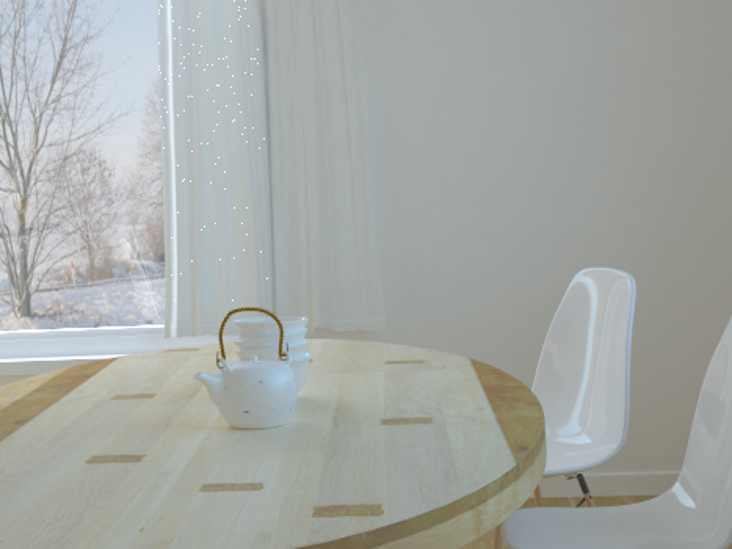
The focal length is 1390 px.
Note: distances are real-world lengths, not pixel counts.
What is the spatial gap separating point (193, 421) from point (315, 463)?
47cm

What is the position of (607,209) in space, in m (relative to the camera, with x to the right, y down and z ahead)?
(0.84, -0.23, 4.99)

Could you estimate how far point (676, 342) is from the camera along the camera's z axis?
16.5 feet

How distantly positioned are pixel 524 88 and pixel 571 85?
163mm

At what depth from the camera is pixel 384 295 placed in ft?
16.5

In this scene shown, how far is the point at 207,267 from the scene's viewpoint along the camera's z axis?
491 cm

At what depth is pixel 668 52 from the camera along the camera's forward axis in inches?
195

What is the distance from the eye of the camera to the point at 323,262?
4.91m

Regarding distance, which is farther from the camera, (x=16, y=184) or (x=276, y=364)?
(x=16, y=184)

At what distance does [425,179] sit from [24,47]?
1.58 m

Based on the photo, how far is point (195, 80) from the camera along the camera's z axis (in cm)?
488

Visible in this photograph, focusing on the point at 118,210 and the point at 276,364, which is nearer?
the point at 276,364

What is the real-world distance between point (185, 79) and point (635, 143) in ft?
5.26

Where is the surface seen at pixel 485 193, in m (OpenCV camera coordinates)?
(0.42, -0.29, 4.99)

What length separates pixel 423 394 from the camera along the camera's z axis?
2.80m

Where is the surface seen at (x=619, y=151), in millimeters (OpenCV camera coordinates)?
(885, -436, 4977)

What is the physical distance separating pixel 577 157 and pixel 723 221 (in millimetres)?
540

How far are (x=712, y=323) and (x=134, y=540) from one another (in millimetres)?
3587

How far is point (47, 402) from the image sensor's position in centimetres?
287

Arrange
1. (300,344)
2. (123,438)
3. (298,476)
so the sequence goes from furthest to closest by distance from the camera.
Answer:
1. (300,344)
2. (123,438)
3. (298,476)

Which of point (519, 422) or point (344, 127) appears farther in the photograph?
point (344, 127)

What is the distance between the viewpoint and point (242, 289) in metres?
4.90

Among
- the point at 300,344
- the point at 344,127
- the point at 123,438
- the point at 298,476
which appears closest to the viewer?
the point at 298,476
